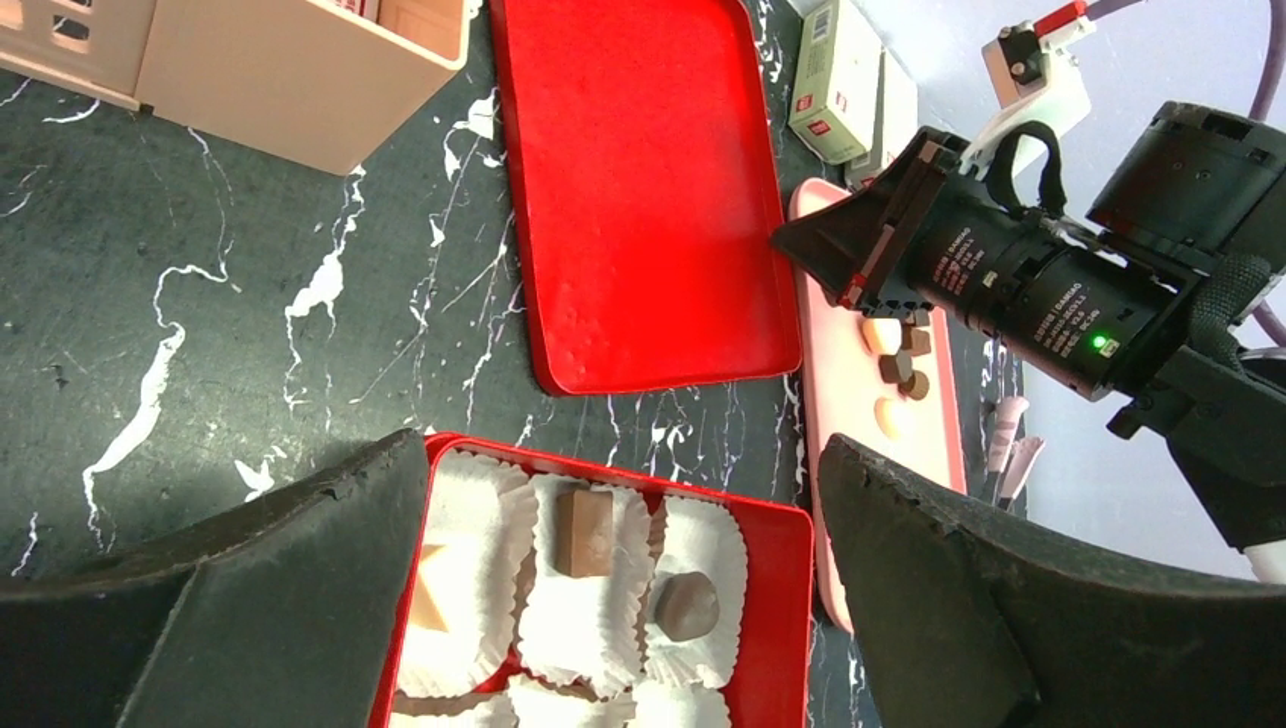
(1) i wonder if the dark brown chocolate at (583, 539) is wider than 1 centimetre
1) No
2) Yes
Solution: 2
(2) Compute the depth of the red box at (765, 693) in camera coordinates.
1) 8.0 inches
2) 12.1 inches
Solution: 2
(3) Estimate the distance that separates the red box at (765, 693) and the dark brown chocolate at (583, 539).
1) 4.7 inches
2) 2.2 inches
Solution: 1
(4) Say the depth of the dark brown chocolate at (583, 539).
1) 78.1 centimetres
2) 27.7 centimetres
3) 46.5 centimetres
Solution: 2
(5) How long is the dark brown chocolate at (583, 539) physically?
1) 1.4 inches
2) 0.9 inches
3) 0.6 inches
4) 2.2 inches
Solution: 1
